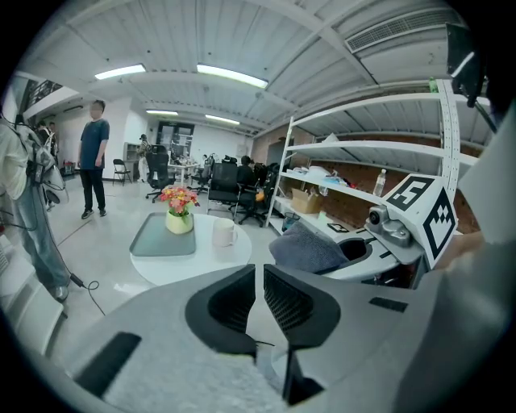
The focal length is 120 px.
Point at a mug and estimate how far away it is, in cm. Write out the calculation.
Pixel: (224, 232)
Opposite edges: (213, 232), (235, 232)
Apparent size = 235 − 213 = 22 px
Actual size ≈ 8.2 cm
Depth = focal length × actual size ÷ apparent size = 120 × 8.2 ÷ 22 = 44.7 cm
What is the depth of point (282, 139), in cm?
248.2
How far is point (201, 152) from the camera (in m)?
4.617
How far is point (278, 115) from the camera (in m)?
3.357
